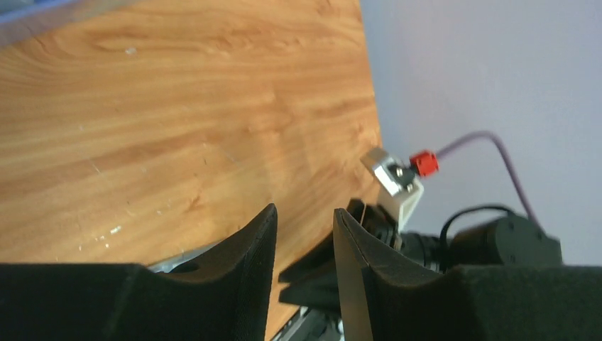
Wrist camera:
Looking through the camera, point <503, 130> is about 61cm away.
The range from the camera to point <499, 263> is 24cm.
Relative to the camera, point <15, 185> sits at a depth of 20cm.
